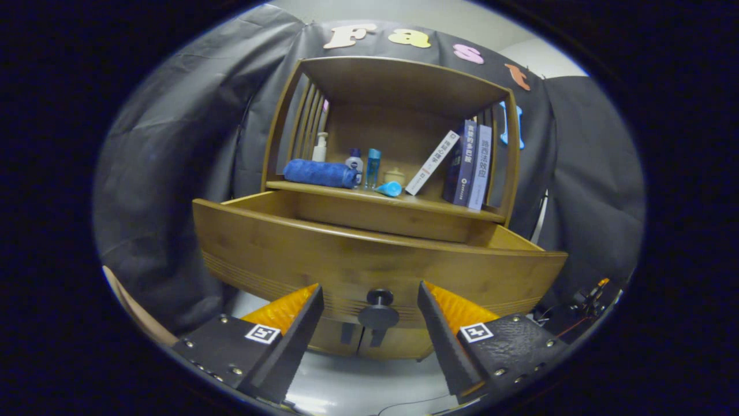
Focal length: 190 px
depth of the cabinet near (398, 115)
Options: 61 cm | 35 cm | 20 cm | 11 cm
61 cm
Estimate the distance between the camera and point (387, 104).
Options: 124 cm | 269 cm | 27 cm | 58 cm
58 cm
how far point (392, 177) from point (488, 123)
Options: 37 cm | 18 cm | 9 cm
37 cm
Measure how far point (419, 88) and the cabinet near (398, 115) are from each other.
Options: 20 cm | 40 cm
20 cm
Which of these is closer to the viewer: point (243, 243) or point (245, 129)?
Options: point (245, 129) | point (243, 243)
point (243, 243)
Camera distance of point (419, 88)?
Options: 24 cm | 75 cm | 42 cm | 13 cm
42 cm
How far is point (488, 123) from where the picture was taken?
Options: 12 cm | 22 cm | 42 cm | 6 cm
42 cm
Pick the nearer of point (455, 164) and point (392, 177).
Options: point (455, 164) | point (392, 177)
point (455, 164)
